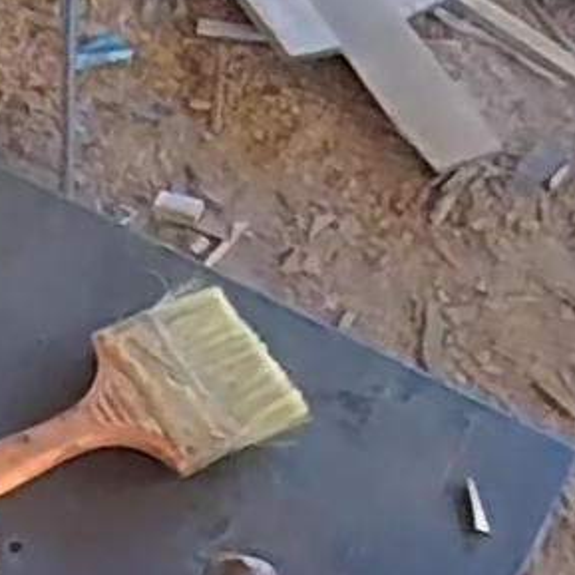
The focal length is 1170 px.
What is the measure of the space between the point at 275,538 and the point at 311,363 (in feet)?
0.321

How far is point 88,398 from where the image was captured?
54.7cm

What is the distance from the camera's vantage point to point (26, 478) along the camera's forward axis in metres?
0.523

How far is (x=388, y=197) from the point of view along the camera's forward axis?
1.731 m

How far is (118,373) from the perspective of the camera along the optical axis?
0.555 metres

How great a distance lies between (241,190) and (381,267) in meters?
0.254

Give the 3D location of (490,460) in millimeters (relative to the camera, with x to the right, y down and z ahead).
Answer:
(94, 81, 554)

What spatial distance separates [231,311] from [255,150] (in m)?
1.237

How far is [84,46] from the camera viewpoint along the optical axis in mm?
1892

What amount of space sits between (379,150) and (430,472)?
1.294 metres

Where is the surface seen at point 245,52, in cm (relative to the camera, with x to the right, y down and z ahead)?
(-7.0, -38.4, 191.2)

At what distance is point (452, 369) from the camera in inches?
61.86

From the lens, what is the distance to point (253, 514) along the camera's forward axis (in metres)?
0.528

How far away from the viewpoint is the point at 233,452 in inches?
21.12

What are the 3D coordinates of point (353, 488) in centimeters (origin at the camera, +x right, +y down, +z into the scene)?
(3.0, 9.3, 54.3)

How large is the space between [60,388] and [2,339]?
4.3 centimetres

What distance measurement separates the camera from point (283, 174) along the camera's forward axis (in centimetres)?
177.9

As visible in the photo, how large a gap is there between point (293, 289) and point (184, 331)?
1068mm
